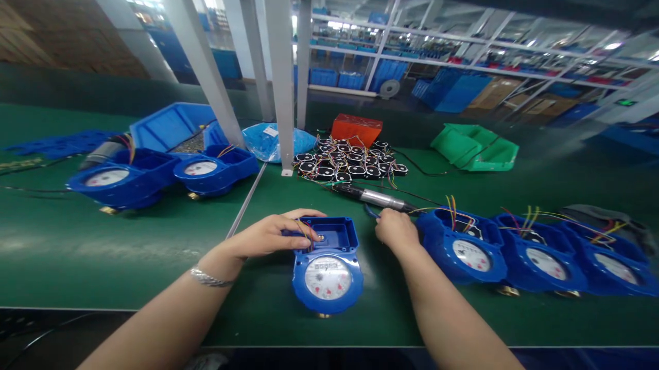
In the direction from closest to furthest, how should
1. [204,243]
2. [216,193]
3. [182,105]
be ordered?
1. [204,243]
2. [216,193]
3. [182,105]

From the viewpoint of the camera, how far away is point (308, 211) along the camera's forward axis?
259 mm

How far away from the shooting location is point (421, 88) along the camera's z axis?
404.3cm

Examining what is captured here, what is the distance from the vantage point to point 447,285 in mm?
221

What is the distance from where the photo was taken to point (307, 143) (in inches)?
20.30

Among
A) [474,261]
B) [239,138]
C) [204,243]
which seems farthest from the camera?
[239,138]

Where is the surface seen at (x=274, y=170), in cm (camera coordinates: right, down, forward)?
(-13.7, -5.8, 46.7)

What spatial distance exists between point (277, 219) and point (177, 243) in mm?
221

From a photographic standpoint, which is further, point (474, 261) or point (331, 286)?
point (474, 261)

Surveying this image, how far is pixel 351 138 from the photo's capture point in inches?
22.81

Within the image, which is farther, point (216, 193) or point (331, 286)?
point (216, 193)

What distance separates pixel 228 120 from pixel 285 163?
0.179m

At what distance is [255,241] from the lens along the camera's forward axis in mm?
199

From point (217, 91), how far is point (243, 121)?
28.6 centimetres

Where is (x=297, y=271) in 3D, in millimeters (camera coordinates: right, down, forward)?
(-29, 138, 196)

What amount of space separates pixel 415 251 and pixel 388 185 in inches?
10.17

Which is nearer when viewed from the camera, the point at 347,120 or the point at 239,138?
the point at 239,138

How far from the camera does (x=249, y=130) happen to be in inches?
18.96

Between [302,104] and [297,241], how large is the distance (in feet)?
2.066

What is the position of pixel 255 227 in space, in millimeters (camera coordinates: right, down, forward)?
(-86, 72, 210)

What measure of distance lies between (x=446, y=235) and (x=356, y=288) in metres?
0.178

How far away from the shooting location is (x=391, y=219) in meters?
0.292

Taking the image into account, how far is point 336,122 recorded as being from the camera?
0.551m
